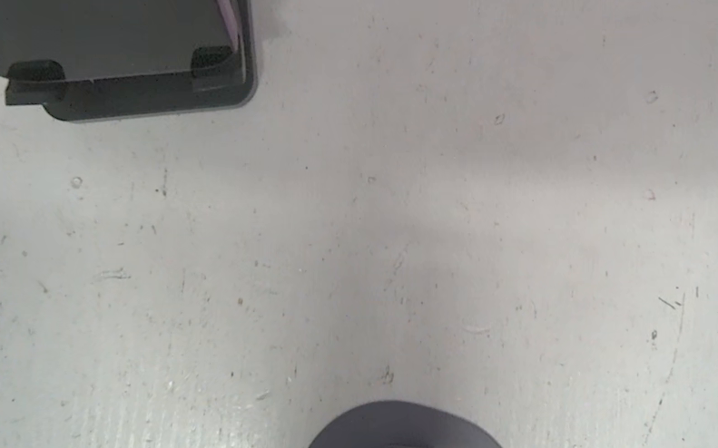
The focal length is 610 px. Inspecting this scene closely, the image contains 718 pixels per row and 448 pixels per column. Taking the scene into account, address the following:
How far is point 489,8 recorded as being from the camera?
0.206 m

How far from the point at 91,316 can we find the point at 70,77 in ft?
0.258

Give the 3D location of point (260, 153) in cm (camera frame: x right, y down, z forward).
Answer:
(-3.3, -2.3, 20.7)

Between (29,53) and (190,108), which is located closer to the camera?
(29,53)

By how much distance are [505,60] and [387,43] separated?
4.1cm

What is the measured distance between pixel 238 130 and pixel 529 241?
0.106 metres

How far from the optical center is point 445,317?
21.4 cm

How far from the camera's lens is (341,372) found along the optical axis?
21.4cm

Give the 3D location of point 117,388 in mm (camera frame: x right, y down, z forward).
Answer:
(-82, 52, 212)

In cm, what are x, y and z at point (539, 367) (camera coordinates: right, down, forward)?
(6.3, 4.6, 21.7)

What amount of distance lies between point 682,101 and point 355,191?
118 millimetres

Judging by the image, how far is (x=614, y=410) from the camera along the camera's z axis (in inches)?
8.62

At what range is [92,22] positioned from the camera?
5.85 inches

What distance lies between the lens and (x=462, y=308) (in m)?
0.214

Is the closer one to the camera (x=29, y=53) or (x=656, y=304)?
(x=29, y=53)

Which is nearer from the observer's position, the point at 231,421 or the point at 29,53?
the point at 29,53

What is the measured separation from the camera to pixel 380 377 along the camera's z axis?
0.215m

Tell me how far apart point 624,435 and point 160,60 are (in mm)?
193

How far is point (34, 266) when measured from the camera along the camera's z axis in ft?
0.681

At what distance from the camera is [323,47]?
20.5 cm

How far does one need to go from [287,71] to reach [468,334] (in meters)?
0.105
